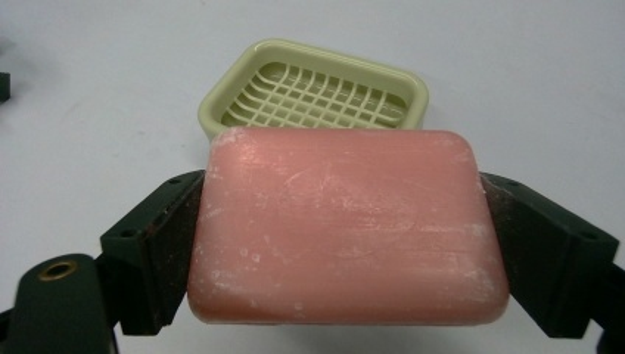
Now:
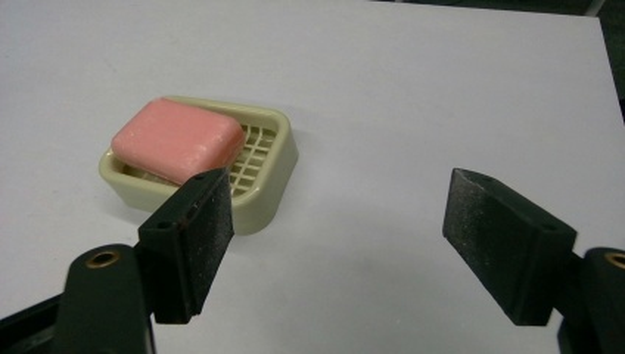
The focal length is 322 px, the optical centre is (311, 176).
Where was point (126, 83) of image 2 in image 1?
[216, 16]
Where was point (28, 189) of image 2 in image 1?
[112, 123]
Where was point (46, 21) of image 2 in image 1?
out of view
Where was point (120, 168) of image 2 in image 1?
[218, 116]
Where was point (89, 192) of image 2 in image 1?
[176, 137]
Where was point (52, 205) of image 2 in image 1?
[137, 145]
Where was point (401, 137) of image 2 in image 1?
[554, 130]
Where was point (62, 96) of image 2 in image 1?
[147, 23]
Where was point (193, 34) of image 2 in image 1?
out of view
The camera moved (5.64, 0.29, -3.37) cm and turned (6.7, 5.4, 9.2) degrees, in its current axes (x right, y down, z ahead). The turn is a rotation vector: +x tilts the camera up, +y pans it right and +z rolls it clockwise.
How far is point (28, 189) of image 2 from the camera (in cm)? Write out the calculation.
Same point in image 1: (112, 123)
Lens distortion: small
With the camera's turn undone = (112, 123) rotated by (-6.7, -5.4, -9.2) degrees = (66, 196)
Parallax in x = 66 - 28 = 38 px
Pixels from centre = 66 - 311 = -245 px
Depth = (focal length * move right - pixels from centre * move ahead) / parallax = (322 * 5.64 - (-245) * (-3.37)) / 38 = (1816.08 - 825.65) / 38 = 990.43 / 38 = 26.1 cm
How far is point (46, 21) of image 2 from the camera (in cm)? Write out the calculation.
Same point in image 1: out of view, so can't triangulate
Estimated depth: about 41.8 cm
